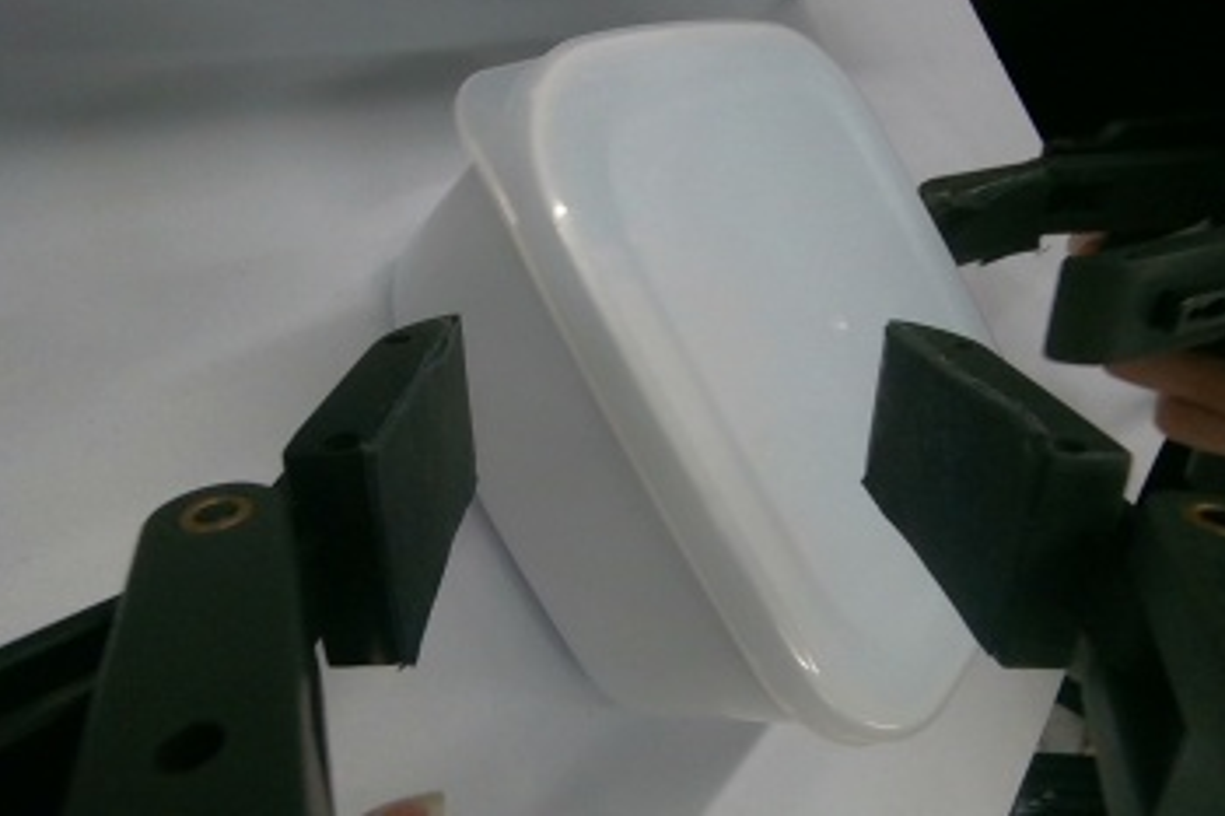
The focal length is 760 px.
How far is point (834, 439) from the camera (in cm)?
13.0
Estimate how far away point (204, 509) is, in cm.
7.2
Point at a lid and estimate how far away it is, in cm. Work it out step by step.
Location: (722, 229)
Edges: (616, 33), (957, 677)
Apparent span = √((957 - 616)² + (677 - 33)²) = 729 px
Physical span ≈ 12.4 cm
Depth = focal length · physical span / apparent span = 760 · 12.4 / 729 = 12.9 cm
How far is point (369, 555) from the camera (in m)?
0.074
